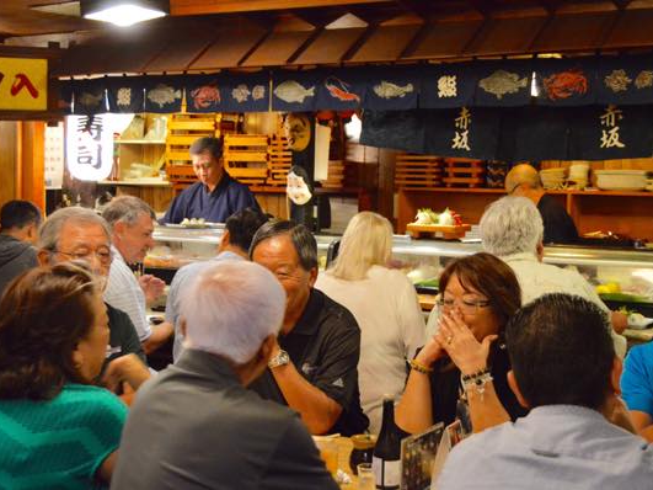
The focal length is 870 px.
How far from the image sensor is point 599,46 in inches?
236

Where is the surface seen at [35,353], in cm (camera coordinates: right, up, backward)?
(-75, -28, -225)

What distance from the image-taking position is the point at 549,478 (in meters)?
1.77

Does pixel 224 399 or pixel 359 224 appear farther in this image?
pixel 359 224

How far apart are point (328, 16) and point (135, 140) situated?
4.84 meters

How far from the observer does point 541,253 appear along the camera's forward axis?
4563mm

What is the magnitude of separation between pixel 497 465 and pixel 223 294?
2.32 feet

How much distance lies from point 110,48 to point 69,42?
3.70ft

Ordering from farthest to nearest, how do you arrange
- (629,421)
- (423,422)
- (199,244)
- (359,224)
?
(199,244) → (359,224) → (423,422) → (629,421)

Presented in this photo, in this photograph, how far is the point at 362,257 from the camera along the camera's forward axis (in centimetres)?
465

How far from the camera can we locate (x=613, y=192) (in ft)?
28.5

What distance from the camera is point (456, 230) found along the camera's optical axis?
267 inches

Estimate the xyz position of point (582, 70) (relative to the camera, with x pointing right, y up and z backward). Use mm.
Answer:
(1802, 1226, -6125)

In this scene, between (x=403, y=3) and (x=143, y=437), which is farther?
(x=403, y=3)

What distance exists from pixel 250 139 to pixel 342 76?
11.7 feet

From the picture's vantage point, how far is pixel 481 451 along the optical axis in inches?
75.0

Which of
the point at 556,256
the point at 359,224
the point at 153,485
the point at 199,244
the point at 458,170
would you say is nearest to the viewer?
the point at 153,485

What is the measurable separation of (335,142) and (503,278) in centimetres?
677

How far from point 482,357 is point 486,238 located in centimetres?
161

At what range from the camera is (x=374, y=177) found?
1048cm

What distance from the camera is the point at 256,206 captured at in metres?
8.18

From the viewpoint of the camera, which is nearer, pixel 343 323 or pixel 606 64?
pixel 343 323

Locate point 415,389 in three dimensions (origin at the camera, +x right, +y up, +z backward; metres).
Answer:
(0.32, -0.53, -3.20)
